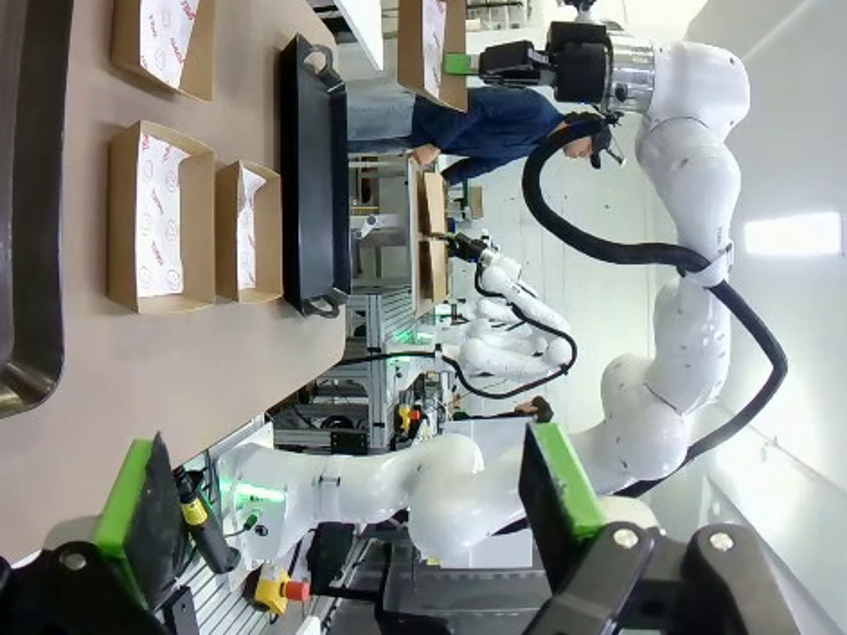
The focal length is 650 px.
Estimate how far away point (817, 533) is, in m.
2.144
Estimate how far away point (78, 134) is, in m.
0.444
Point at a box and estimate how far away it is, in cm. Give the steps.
Pixel: (196, 171)
Edge pixels: (161, 126), (161, 313)
Size in the image = 313 - 126 = 187 px
True size: about 15.8 cm
Depth = focal length * true size / size in the image = 650 * 15.8 / 187 = 54.9 cm
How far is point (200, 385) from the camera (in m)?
0.623
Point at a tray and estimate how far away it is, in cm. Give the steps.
Pixel: (312, 94)
Edge pixels: (311, 45), (317, 313)
Size in the image = sqrt((317 - 311)^2 + (313 - 45)^2) = 268 px
True size: about 40.2 cm
Depth = focal length * true size / size in the image = 650 * 40.2 / 268 = 97.5 cm
